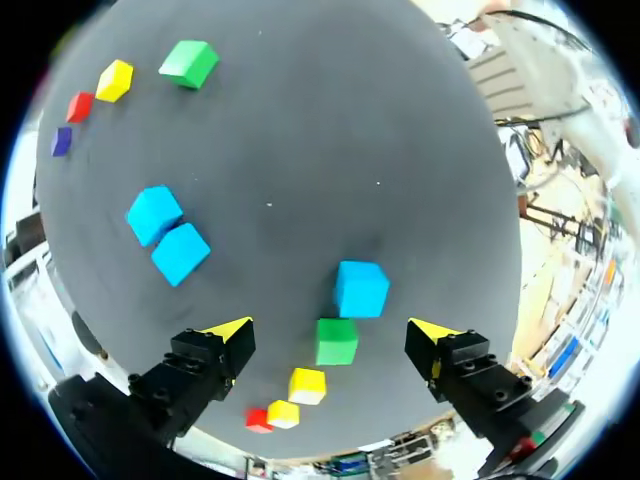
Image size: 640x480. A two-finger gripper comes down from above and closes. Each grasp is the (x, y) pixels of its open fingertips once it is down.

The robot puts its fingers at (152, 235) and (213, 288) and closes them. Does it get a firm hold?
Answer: No

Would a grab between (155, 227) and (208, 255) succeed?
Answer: No

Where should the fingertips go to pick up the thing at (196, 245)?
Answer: [[191, 292], [197, 202]]

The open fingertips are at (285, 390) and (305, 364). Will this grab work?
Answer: Yes

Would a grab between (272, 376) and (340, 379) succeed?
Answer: Yes

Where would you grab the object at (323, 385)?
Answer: [[281, 376], [329, 384]]

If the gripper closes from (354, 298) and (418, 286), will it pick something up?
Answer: No

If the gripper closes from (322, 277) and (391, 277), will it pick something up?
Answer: Yes

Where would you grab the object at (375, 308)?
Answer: [[320, 284], [391, 279]]

